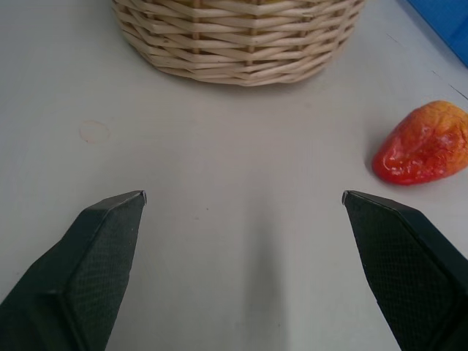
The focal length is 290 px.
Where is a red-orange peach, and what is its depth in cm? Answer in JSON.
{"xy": [424, 145], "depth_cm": 18.2}
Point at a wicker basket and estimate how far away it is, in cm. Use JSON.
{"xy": [238, 40], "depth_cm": 16.9}
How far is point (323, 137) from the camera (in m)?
0.212
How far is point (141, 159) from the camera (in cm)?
17.5
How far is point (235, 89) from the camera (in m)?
0.222
